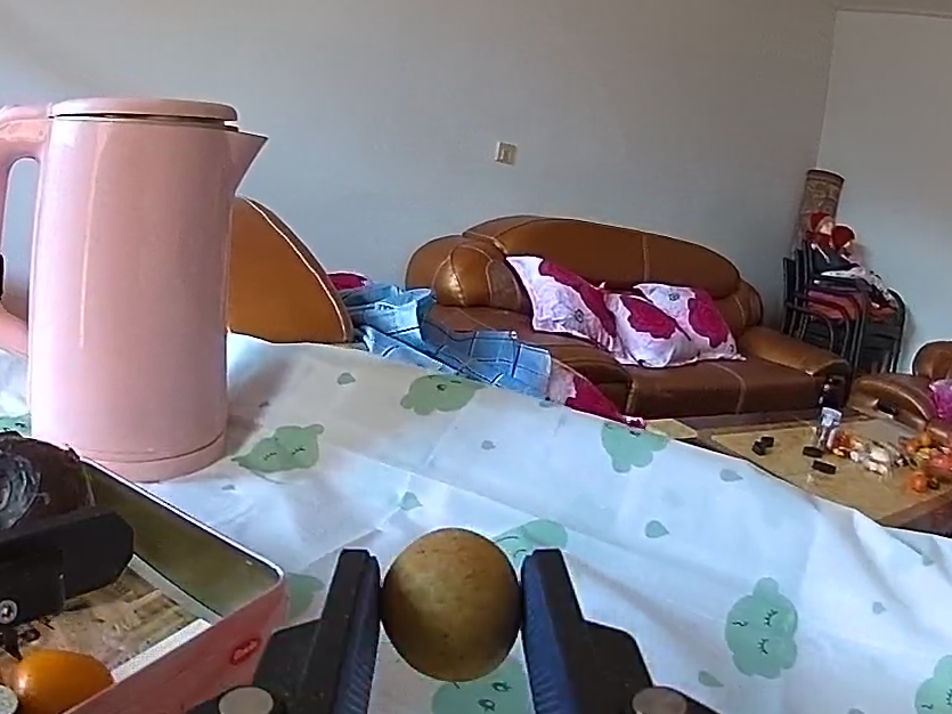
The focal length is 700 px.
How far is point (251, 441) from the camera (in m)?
0.48
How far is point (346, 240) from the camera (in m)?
2.72
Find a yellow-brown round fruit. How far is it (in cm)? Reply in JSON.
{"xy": [450, 610], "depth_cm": 11.1}
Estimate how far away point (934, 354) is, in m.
3.17
